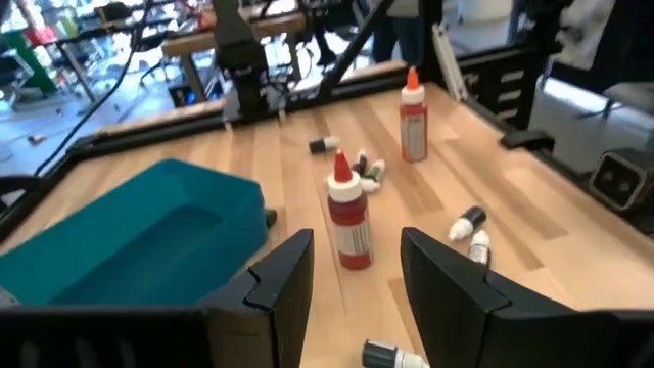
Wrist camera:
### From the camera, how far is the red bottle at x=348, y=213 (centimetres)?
27.4 cm

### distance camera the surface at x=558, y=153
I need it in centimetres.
175.0 cm

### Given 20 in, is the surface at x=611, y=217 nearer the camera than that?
yes

